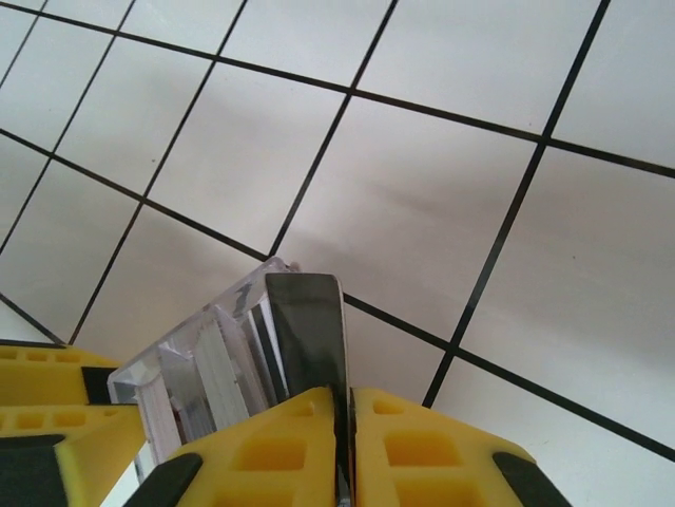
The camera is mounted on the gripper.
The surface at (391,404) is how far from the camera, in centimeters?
It's roughly 8.0 cm from the lens.
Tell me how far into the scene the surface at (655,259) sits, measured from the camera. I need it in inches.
It's 6.2 in away.
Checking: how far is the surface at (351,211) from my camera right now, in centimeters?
20.6 cm from the camera.
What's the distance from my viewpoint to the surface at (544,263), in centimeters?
That's 17.1 cm.
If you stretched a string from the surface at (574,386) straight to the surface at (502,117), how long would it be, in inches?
I'd say 4.7 in.
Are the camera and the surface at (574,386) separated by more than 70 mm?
Yes
